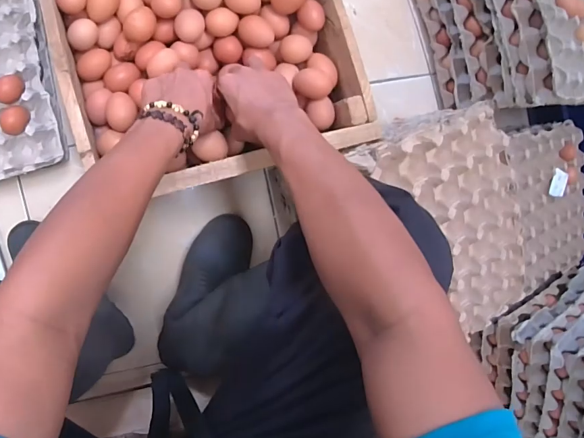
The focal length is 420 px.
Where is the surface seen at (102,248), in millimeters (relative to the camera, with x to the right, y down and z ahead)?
(-128, 21, 262)

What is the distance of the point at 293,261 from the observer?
1.256 feet

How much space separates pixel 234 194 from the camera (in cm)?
67.9

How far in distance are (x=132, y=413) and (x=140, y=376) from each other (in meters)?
0.100

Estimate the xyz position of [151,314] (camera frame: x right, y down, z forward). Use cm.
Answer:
(-23.7, 16.8, 67.3)

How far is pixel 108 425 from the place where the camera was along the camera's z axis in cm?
49.4

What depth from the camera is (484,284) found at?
573 millimetres

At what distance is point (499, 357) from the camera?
72.4 centimetres

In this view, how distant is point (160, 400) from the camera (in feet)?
1.576

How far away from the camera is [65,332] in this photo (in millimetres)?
221

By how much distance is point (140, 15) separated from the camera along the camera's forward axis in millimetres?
472

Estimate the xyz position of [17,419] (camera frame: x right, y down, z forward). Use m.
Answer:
(-0.128, 0.104, 0.155)

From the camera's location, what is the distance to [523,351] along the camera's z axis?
665 mm
